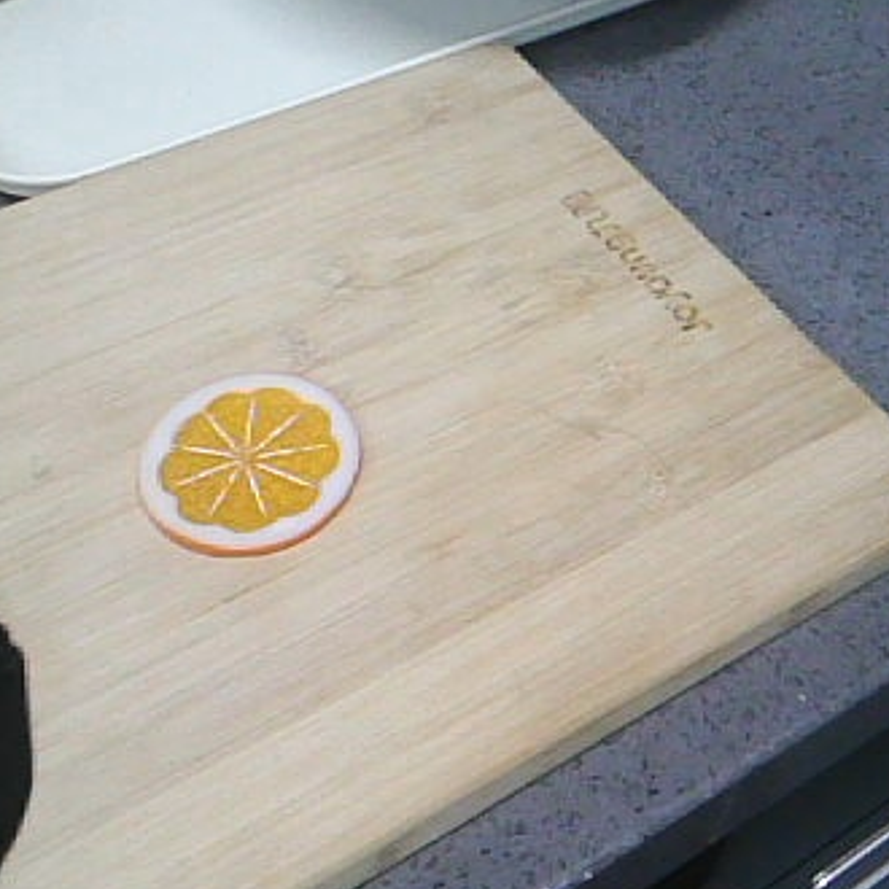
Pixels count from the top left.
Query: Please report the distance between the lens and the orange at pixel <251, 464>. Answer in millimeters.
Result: 347mm
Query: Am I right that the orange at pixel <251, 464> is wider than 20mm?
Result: Yes
